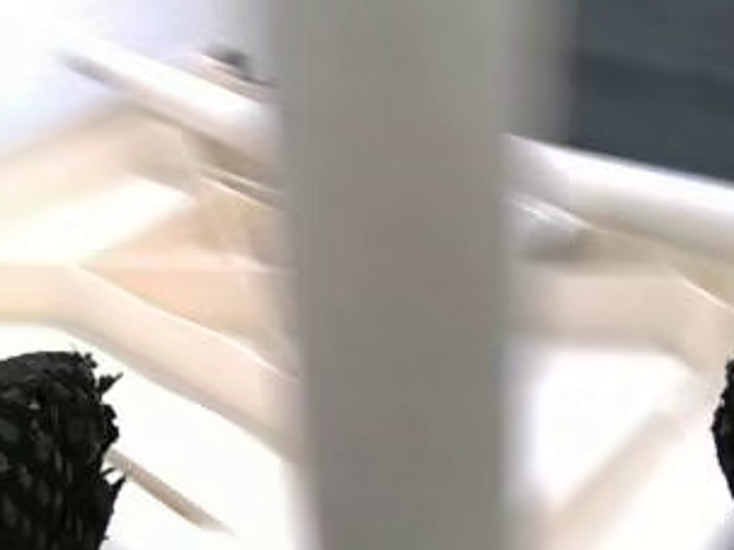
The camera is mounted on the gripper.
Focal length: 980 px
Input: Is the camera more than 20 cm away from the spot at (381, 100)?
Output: no
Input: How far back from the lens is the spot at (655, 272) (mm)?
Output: about 427 mm
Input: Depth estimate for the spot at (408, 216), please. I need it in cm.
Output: about 11.6 cm
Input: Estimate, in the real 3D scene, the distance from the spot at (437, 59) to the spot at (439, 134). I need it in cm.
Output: about 0.8 cm
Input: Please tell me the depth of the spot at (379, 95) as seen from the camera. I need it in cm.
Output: about 11.0 cm
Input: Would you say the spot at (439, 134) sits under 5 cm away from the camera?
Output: no
